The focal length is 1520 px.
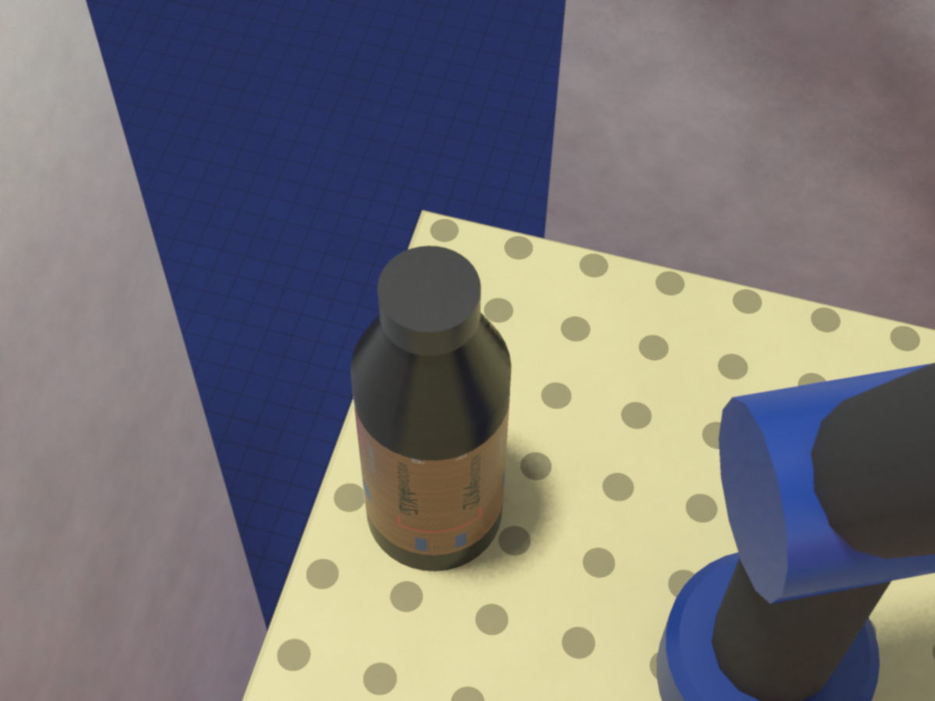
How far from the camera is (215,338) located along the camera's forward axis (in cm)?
167.7

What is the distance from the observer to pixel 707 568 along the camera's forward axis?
52.0 cm

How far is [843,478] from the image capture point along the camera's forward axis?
350 mm

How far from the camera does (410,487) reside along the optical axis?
49.6cm

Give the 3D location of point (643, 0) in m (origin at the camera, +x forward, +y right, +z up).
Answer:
(1.001, 0.116, 0.230)

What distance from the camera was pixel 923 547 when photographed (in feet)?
1.117

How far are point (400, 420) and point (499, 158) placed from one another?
4.496 feet

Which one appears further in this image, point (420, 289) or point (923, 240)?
point (923, 240)

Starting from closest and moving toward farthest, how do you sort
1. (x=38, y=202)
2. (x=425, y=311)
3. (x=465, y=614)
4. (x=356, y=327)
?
(x=425, y=311), (x=465, y=614), (x=38, y=202), (x=356, y=327)

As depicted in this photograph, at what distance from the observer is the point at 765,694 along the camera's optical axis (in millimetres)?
487

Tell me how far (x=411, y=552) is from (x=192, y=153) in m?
1.339

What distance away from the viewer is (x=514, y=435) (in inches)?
22.95

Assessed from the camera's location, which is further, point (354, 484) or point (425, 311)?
point (354, 484)

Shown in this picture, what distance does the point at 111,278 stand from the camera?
0.698 metres

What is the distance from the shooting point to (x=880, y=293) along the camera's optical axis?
1193 millimetres

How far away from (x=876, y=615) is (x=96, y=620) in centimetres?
42.0

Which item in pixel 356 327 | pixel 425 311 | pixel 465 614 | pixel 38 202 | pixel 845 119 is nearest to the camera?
pixel 425 311

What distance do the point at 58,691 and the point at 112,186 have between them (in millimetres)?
263

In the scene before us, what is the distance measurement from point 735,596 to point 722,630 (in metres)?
0.027

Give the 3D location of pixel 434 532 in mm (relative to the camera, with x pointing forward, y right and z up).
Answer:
(524, -11, -63)

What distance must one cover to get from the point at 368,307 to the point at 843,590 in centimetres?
132.4

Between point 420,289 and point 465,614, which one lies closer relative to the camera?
point 420,289

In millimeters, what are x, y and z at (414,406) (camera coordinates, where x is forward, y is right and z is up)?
(459, -16, -17)
